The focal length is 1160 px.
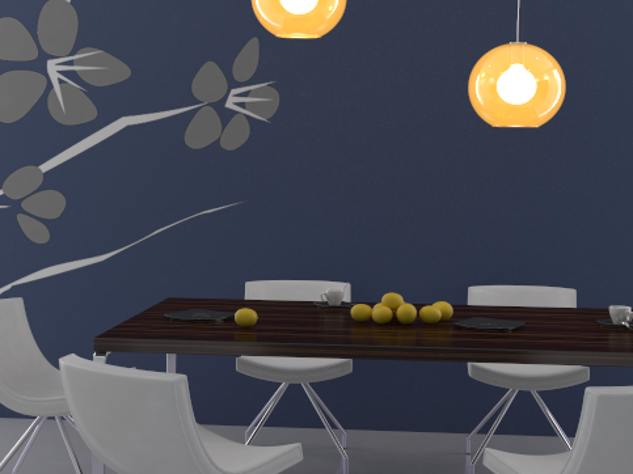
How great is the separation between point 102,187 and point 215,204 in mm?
595

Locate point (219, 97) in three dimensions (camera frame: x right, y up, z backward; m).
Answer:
(-0.50, 0.71, -5.94)

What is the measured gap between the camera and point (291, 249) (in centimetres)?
596

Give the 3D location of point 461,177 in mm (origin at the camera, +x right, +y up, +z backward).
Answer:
(735, 302, -5852)

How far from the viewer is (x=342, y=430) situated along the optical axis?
558 cm

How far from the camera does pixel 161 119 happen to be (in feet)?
19.6

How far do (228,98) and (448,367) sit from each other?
177 cm

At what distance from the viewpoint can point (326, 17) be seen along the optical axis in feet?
14.0

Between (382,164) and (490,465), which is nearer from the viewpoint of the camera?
(490,465)

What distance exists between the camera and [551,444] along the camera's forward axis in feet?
18.8

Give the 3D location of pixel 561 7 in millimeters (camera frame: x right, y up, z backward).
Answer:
(1221, 1146, -5745)

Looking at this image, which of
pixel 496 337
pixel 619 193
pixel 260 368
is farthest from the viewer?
pixel 619 193

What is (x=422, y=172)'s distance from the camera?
5868 mm

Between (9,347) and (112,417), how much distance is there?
62.2 inches

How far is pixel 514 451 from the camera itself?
18.4 feet

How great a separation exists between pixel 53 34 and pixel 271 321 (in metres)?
2.43

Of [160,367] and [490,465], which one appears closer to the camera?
[490,465]

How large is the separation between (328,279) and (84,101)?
1.56m

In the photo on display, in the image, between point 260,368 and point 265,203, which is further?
point 265,203

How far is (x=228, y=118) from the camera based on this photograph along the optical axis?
5.94m

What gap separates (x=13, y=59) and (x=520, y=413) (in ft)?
10.4

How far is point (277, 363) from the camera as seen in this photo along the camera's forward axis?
5.31 meters

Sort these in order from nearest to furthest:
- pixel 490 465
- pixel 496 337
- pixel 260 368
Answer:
pixel 490 465 < pixel 496 337 < pixel 260 368
